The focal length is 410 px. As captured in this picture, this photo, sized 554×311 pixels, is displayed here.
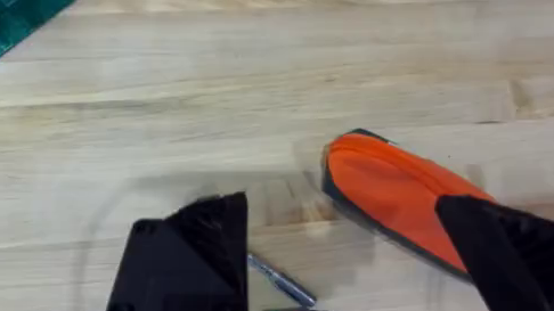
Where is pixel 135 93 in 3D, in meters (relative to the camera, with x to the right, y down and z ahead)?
(-0.143, -0.062, 0.414)

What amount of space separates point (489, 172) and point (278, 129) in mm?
228

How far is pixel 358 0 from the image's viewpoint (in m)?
0.462

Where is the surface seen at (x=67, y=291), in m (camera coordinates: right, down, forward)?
(-0.199, 0.129, 0.378)

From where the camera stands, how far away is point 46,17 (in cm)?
41.0

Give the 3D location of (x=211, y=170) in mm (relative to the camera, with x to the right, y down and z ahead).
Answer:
(-66, 15, 414)

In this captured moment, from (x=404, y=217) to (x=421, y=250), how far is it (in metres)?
0.079

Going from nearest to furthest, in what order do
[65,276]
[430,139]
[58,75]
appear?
[65,276] → [58,75] → [430,139]

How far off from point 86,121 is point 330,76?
0.253 meters

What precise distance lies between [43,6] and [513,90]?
1.643ft

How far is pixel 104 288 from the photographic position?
383 millimetres

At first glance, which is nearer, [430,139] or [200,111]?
[200,111]

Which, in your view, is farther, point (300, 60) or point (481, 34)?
point (481, 34)

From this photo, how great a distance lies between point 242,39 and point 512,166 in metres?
0.316

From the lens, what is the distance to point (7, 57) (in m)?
0.401

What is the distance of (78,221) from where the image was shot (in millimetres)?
389

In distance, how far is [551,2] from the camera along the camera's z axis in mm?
493

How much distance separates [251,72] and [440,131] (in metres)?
0.209

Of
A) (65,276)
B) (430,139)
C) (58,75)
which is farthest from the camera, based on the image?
(430,139)

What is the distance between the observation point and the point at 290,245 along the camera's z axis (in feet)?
1.358

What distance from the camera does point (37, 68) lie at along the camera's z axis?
0.403 meters

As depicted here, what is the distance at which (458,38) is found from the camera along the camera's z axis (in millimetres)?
472

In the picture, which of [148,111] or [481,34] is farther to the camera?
[481,34]
